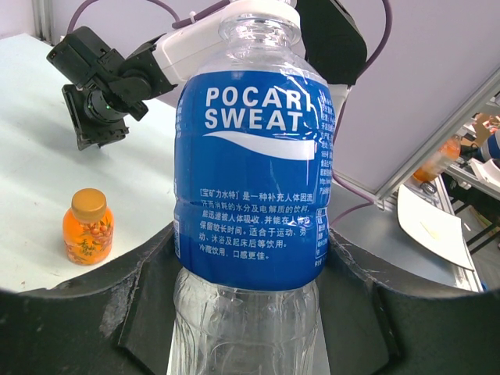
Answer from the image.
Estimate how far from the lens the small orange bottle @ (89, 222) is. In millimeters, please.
387 mm
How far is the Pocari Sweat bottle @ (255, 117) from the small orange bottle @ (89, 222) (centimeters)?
36.7 cm
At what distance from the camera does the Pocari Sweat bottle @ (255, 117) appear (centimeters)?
9.3 cm
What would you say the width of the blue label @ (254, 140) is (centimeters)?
5.5 cm
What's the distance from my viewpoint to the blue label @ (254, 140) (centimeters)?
9.4 cm
